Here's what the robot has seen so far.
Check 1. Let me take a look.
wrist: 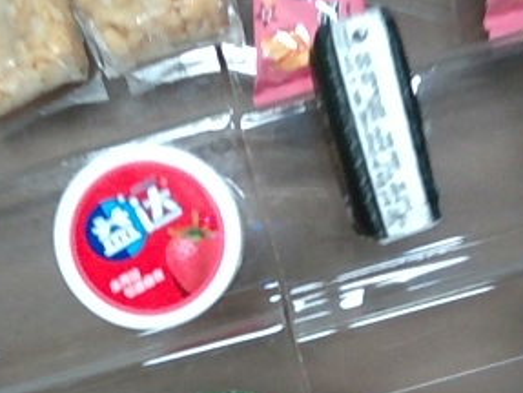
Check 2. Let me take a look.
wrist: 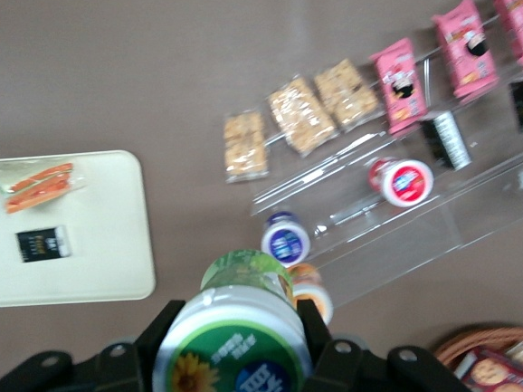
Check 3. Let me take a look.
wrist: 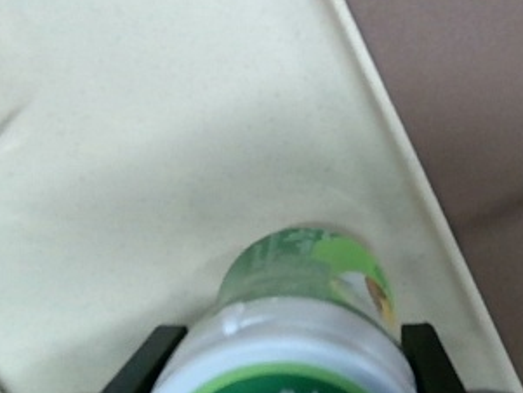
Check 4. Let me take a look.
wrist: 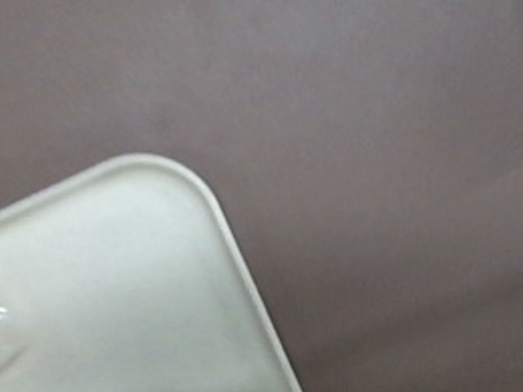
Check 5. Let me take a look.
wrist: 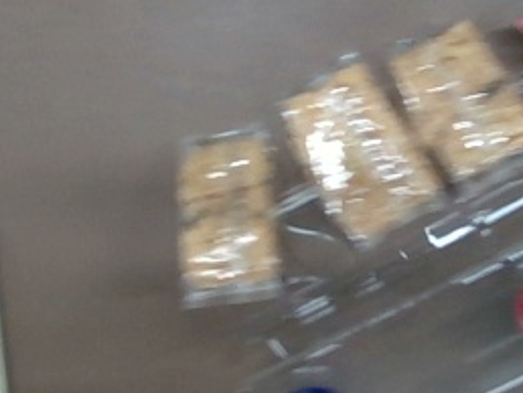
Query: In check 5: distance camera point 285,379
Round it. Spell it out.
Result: Fifty-eight centimetres.
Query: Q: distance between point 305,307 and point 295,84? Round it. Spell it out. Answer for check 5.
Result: Sixteen centimetres.
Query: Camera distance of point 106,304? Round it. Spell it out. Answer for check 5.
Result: Fifty-eight centimetres.
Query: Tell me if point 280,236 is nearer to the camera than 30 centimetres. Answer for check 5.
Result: No.
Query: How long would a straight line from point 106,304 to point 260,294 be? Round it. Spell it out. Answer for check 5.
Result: Thirteen centimetres.
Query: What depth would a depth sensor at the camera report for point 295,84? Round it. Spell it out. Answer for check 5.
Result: Fifty-five centimetres.
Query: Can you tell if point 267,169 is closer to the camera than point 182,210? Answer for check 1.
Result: No.
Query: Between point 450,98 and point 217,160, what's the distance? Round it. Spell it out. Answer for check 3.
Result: Seven centimetres.
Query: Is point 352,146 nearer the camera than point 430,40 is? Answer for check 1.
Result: Yes.
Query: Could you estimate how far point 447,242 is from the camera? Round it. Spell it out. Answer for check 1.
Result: Thirty-seven centimetres.
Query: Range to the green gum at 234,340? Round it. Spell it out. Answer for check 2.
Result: Twelve centimetres.
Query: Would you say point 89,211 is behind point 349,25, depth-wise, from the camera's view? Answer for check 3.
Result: Yes.
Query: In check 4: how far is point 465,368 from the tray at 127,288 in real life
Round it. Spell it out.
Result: Fifteen centimetres.
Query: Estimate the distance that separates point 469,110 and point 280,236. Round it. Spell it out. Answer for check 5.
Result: Sixteen centimetres.
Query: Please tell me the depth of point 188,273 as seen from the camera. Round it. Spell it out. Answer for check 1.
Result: Twenty centimetres.
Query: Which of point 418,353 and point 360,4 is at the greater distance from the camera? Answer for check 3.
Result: Point 360,4.
